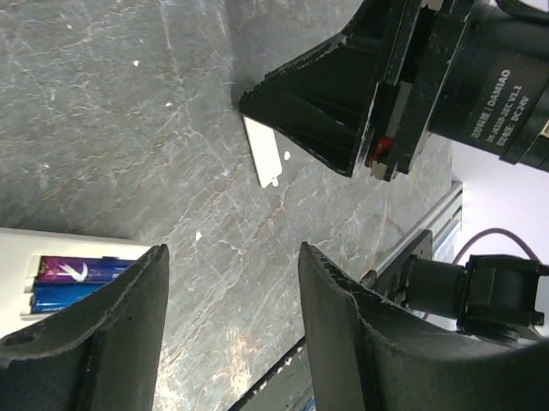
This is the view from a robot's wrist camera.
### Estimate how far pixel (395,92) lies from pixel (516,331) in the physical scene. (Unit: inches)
13.7 inches

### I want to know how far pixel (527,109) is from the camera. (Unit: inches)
6.7 inches

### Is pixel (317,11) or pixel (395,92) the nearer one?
pixel (395,92)

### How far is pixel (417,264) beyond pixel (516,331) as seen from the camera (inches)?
3.3 inches

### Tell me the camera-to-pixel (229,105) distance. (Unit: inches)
9.7 inches

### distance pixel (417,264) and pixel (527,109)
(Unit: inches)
14.5 inches

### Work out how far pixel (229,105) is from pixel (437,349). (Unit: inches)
8.1 inches

